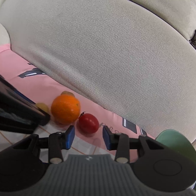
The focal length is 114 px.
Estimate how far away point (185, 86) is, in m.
0.211
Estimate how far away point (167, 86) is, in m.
0.222
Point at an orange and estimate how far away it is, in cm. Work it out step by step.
Location: (65, 110)
Edges: (56, 97), (75, 121)
Size in the image = √((75 − 56)² + (121 − 97)²) = 31 px
Real size ≈ 4.4 cm
Depth = focal length × real size / size in the image = 114 × 4.4 / 31 = 16.2 cm
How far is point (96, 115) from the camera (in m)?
0.226
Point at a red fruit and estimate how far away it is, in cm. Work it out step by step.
Location: (88, 122)
Edges: (83, 133), (92, 114)
Size in the image = √((92 − 83)² + (133 − 114)²) = 21 px
Real size ≈ 3.3 cm
Depth = focal length × real size / size in the image = 114 × 3.3 / 21 = 17.9 cm
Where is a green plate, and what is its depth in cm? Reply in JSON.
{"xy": [178, 144], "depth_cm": 15.2}
